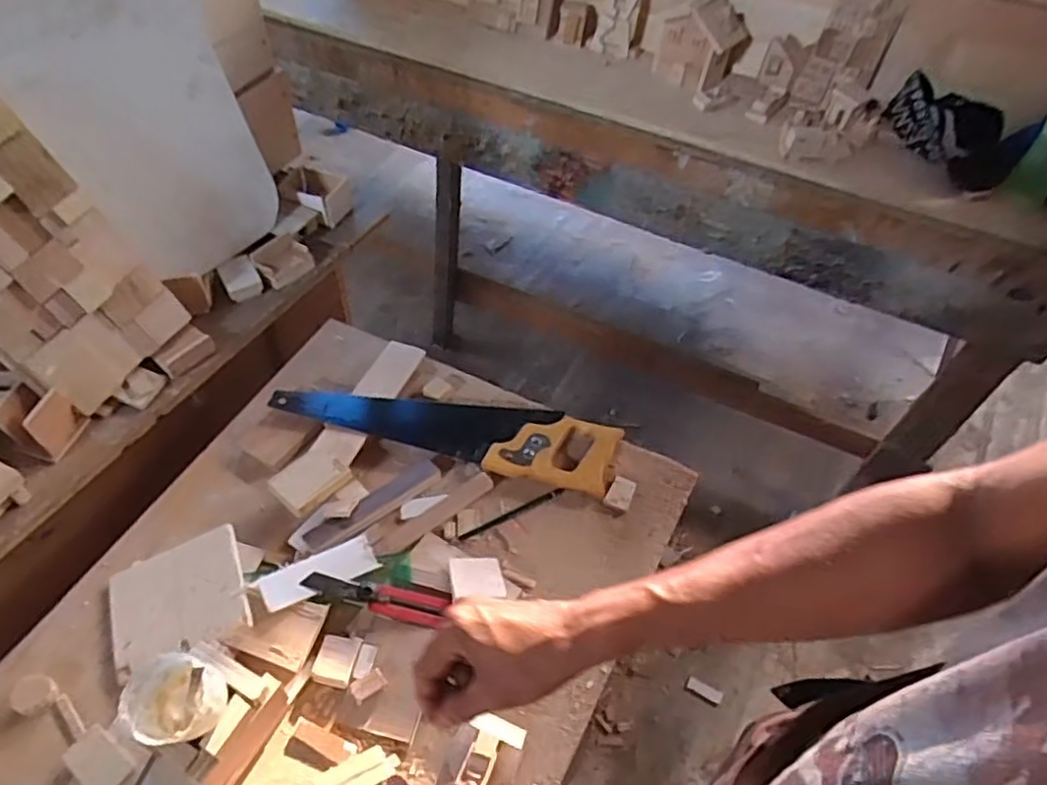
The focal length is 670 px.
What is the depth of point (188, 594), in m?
0.674
